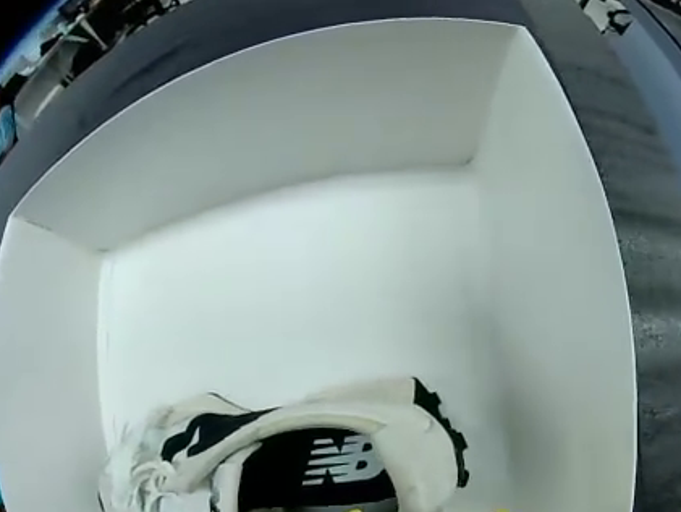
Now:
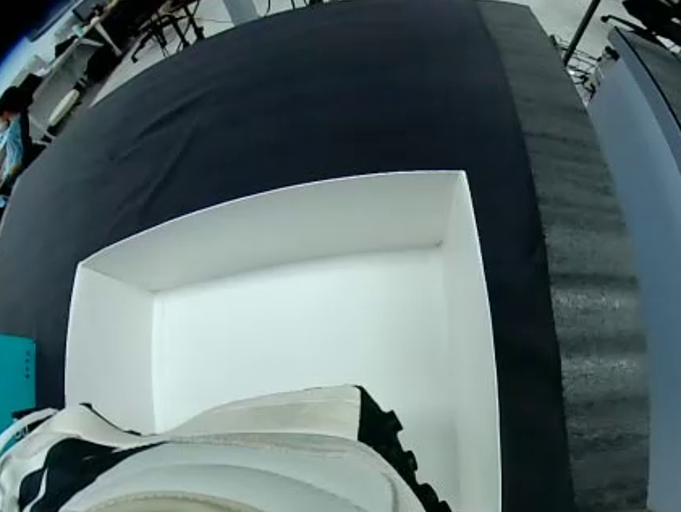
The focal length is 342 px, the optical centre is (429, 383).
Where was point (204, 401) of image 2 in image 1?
[158, 382]
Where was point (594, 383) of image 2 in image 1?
[664, 346]
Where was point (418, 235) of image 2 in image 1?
[443, 146]
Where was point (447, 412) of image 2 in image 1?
[491, 385]
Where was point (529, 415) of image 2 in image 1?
hidden
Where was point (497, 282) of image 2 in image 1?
hidden
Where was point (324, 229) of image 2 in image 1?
[315, 128]
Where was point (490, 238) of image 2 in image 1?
hidden
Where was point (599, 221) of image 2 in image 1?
[650, 159]
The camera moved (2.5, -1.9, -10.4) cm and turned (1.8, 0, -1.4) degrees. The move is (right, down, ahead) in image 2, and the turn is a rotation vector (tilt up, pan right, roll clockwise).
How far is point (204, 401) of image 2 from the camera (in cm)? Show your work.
Same point in image 1: (158, 382)
Lens distortion: too large to triangulate
Estimated depth: about 32.5 cm
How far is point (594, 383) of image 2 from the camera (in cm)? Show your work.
Same point in image 1: (664, 346)
Lens distortion: too large to triangulate
Estimated depth: about 35.8 cm
